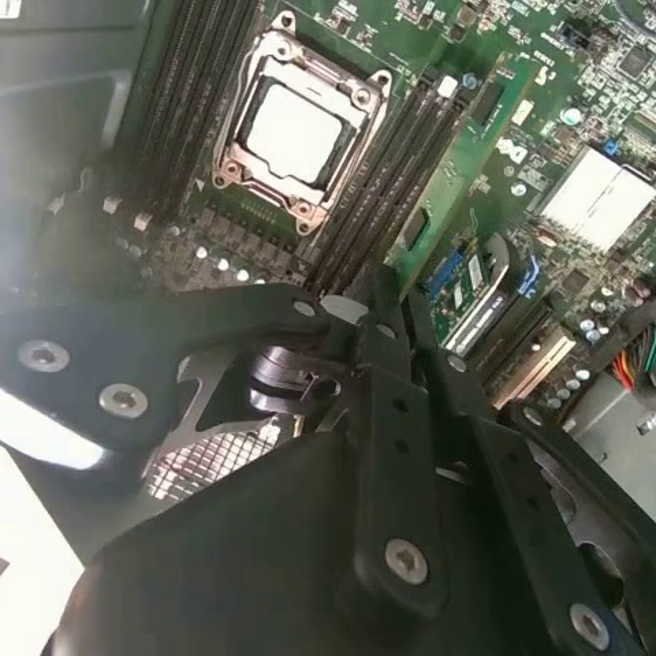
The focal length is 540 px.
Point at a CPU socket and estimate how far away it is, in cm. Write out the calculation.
Pixel: (304, 122)
Opposite edges: (255, 192), (330, 62)
Size in pixels = √((330 - 255)² + (192 - 62)²) = 150 px
Physical size ≈ 8.2 cm
Depth = focal length × physical size / size in pixels = 540 × 8.2 / 150 = 29.5 cm
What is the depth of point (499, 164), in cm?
29.3
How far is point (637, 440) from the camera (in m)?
0.292
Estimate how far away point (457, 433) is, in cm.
10.6
